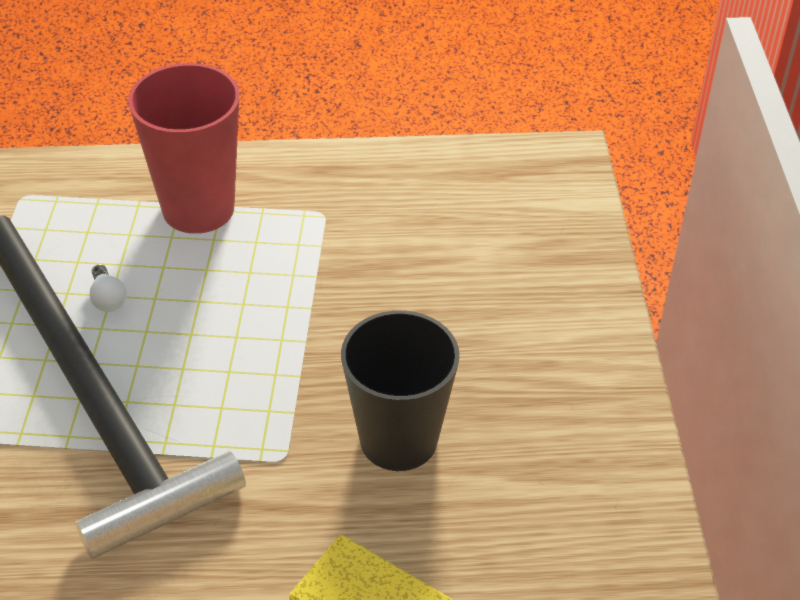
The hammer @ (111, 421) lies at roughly 0.944 metres from the camera.
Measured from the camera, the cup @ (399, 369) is 0.959 metres away.
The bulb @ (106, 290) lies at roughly 1.029 metres from the camera.
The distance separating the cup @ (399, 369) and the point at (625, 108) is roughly 1.800 metres.
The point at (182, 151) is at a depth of 1.032 metres.
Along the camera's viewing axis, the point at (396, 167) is 1.168 metres out.
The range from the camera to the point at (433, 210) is 1.132 metres.
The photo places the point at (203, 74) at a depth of 1.075 metres.
